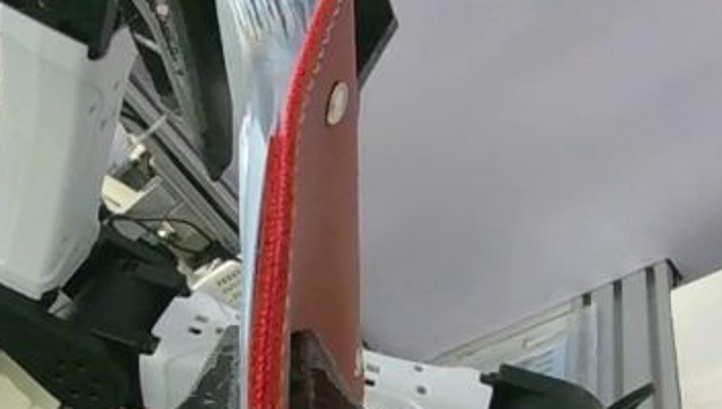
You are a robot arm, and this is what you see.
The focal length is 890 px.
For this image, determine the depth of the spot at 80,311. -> Roughly 0.484 meters
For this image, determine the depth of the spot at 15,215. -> Roughly 0.452 meters
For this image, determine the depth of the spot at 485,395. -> Roughly 0.484 meters
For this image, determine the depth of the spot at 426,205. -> Roughly 0.793 meters
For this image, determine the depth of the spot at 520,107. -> Roughly 0.724 meters
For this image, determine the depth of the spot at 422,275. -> Roughly 0.836 meters
